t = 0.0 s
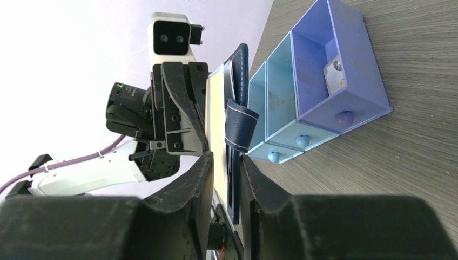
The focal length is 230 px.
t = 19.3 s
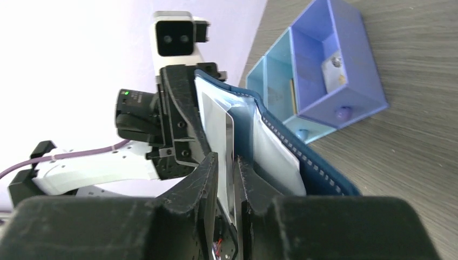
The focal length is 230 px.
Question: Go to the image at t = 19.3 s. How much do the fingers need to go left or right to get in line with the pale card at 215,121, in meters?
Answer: left: 0.006 metres

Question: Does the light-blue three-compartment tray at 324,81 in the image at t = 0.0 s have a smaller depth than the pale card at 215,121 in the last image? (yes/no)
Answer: no

